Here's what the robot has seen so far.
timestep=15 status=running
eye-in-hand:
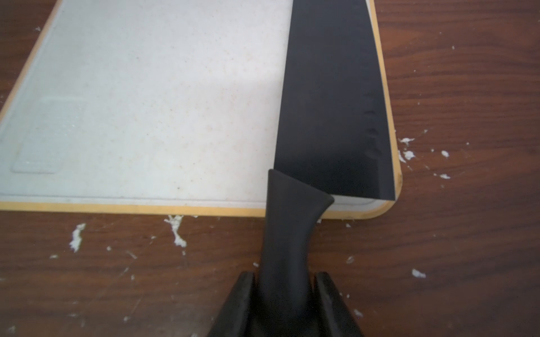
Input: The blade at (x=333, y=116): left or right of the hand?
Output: From what I can see, right.
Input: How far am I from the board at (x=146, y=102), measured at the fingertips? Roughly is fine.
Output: Looks like 138 millimetres.
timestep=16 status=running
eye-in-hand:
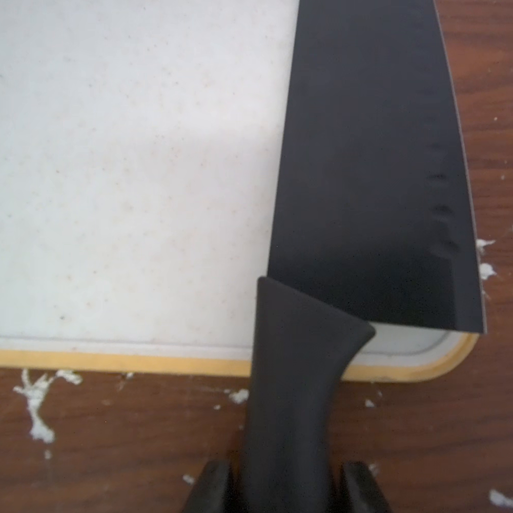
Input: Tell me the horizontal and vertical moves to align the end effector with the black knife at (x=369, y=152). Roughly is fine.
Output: 35 millimetres right and 68 millimetres up.
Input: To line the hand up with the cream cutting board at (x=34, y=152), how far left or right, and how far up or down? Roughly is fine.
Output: Move 92 millimetres left and 67 millimetres up to align with the cream cutting board at (x=34, y=152).
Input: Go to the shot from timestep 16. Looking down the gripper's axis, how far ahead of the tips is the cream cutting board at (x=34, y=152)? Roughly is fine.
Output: 74 millimetres more.
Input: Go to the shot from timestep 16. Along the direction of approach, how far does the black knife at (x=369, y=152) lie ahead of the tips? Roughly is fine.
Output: 68 millimetres or so.
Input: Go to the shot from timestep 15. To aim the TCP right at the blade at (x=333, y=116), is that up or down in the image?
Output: Shift up.
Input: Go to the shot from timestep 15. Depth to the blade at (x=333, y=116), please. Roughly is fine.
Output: Somewhere near 122 millimetres.
